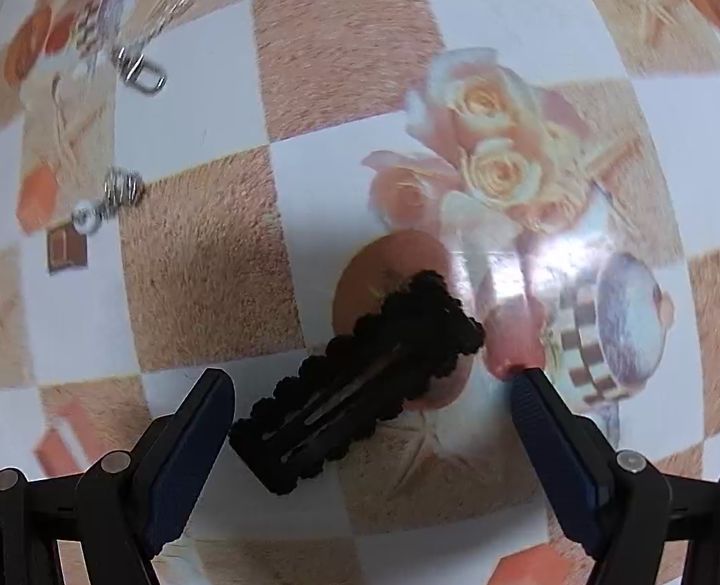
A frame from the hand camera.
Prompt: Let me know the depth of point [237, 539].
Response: 13.2 cm

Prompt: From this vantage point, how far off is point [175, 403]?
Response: 13.5 cm

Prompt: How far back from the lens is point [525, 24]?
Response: 11.8 cm

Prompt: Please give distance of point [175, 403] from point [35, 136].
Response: 14.2 cm

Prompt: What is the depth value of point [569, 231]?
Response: 11.7 cm

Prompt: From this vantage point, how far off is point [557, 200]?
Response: 11.8 cm

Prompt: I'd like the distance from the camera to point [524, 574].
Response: 11.8 cm

